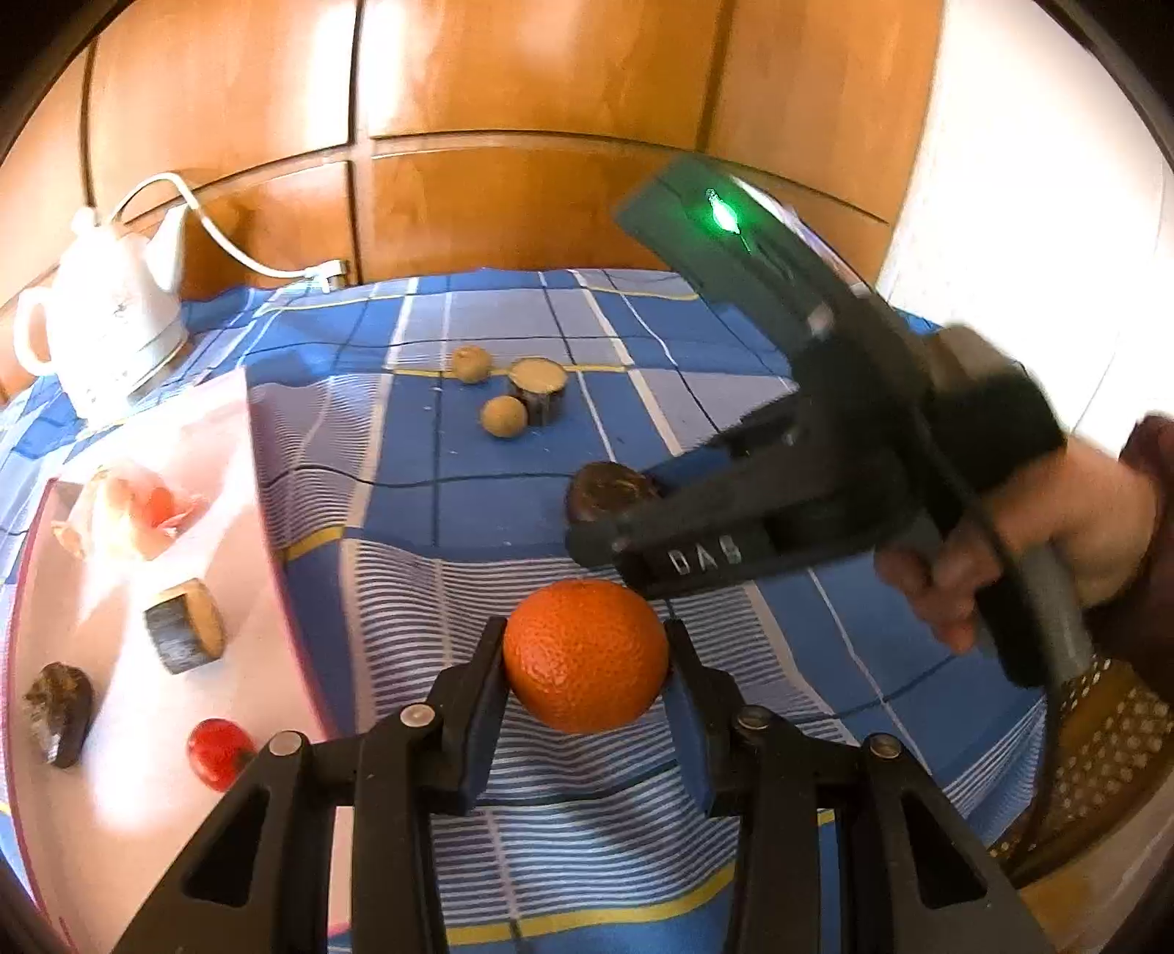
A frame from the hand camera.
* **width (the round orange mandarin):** 4 centimeters
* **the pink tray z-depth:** 16 centimeters
